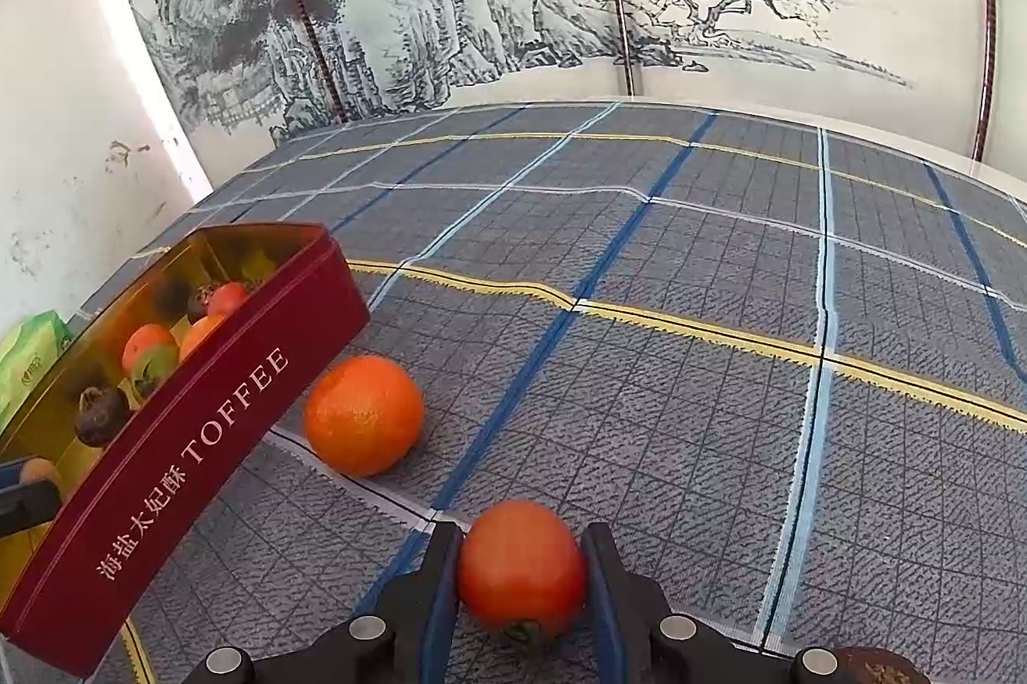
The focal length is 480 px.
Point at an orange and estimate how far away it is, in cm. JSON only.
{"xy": [362, 412], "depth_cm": 14.0}
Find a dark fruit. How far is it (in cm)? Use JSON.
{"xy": [106, 426], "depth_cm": 19.7}
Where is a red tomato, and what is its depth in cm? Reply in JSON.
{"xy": [523, 571], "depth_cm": 9.9}
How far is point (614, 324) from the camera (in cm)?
18.7
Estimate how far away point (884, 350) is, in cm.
15.1
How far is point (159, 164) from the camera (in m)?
0.819
